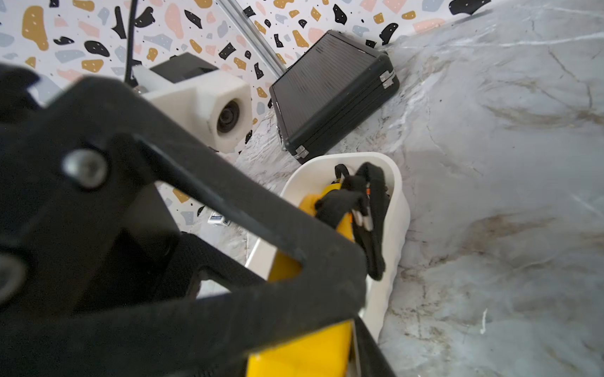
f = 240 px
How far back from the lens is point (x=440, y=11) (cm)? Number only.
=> 41.9
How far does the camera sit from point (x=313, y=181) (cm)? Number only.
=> 33.0
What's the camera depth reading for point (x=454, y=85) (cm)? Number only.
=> 31.7
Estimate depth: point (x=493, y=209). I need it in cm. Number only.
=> 21.4
